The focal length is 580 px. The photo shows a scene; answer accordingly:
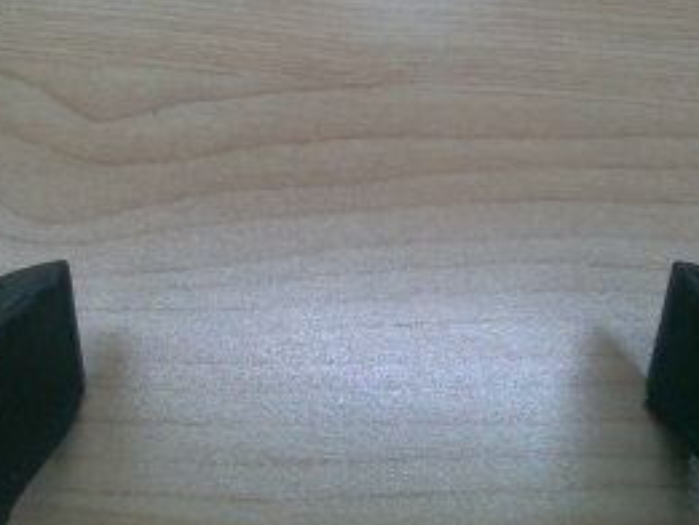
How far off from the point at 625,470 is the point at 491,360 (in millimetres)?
26

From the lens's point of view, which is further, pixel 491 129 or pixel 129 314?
pixel 491 129

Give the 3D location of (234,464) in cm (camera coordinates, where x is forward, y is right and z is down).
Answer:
(9.2, -1.8, 3.2)

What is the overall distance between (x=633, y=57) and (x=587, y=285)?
0.193 feet

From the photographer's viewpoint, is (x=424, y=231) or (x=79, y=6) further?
(x=79, y=6)

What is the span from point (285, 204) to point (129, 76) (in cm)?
4.8

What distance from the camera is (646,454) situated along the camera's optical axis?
9.7cm

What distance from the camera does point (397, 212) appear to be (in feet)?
0.370

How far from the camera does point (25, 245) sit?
10.6 cm

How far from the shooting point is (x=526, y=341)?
0.104 metres

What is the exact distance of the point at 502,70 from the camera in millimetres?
129

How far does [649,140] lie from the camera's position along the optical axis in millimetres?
123

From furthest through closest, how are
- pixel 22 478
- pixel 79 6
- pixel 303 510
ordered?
pixel 79 6
pixel 303 510
pixel 22 478

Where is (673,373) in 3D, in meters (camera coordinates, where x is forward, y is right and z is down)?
(0.082, 0.044, 0.015)

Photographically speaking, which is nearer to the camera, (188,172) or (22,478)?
(22,478)

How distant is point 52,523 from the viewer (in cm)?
8.7

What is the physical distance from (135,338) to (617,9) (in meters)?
0.130

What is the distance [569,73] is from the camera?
0.130 meters

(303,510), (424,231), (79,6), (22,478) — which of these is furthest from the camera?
(79,6)

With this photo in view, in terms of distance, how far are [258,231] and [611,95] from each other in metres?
0.081

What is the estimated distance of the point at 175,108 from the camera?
0.120m

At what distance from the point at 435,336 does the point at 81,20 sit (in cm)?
10.7

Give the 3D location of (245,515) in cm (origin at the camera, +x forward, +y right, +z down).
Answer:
(8.9, -1.6, 3.9)
